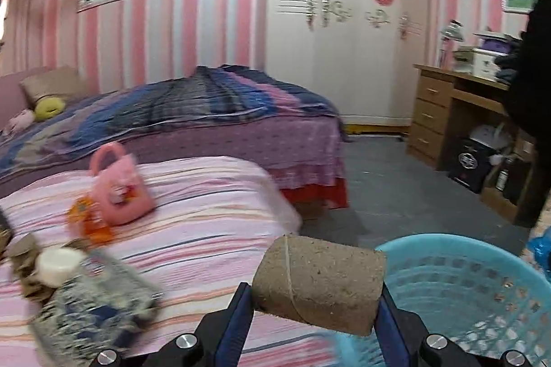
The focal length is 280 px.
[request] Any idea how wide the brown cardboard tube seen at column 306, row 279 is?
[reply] 1.4 inches
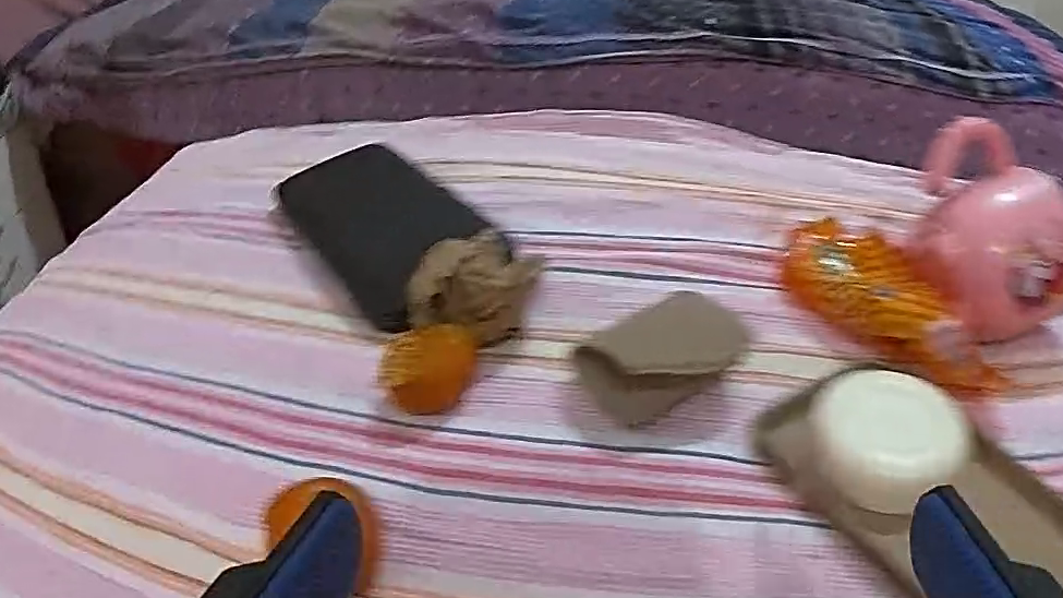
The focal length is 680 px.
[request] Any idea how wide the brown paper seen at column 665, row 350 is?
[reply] 1.5 inches
